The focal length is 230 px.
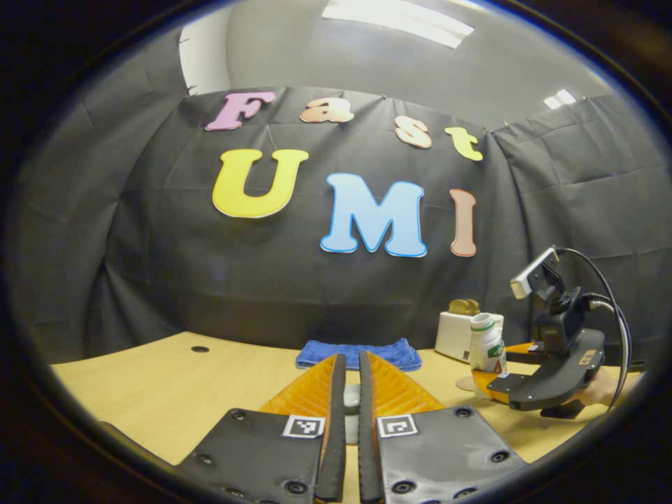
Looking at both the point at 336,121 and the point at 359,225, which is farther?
the point at 336,121

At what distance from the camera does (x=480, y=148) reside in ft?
3.059

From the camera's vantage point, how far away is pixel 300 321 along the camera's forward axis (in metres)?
0.682

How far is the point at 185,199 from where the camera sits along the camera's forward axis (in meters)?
0.675

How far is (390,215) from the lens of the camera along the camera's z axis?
764 mm

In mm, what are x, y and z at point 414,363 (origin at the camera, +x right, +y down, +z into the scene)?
(222, 365, 540)

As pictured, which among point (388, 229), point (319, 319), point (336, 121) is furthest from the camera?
point (336, 121)

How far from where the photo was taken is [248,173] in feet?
2.398

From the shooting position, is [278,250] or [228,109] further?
[228,109]

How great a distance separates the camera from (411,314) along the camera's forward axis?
0.714 metres

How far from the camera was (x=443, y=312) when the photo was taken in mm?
690

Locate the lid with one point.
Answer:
[351,397]

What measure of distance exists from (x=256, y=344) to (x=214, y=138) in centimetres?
95.3

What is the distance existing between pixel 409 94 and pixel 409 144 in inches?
21.82

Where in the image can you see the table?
[164,378]

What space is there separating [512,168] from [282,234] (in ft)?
4.084

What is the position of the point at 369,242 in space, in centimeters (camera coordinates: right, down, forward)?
(11.2, -3.6, 73.4)

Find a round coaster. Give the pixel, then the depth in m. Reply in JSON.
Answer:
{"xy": [464, 384], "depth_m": 0.374}

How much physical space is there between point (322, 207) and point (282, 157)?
285 mm

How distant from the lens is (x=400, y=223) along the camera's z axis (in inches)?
30.05
